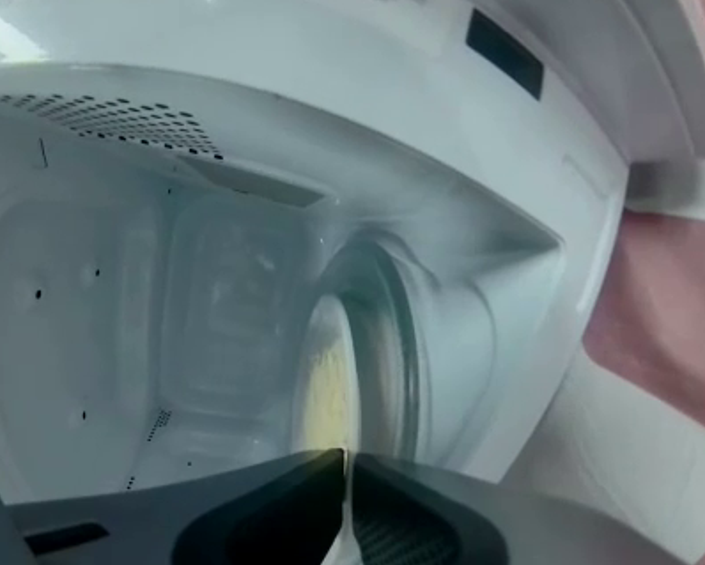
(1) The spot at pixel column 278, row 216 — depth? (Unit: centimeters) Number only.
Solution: 27.8
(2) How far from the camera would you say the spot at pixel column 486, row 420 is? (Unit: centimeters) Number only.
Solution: 7.0
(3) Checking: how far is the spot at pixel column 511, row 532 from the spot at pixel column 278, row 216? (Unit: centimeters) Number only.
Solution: 29.3
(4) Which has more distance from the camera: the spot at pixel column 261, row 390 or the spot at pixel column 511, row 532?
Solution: spot at pixel column 261, row 390
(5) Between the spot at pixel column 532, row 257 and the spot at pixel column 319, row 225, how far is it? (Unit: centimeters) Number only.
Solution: 24.1
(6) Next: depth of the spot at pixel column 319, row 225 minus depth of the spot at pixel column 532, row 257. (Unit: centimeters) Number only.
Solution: 21.8
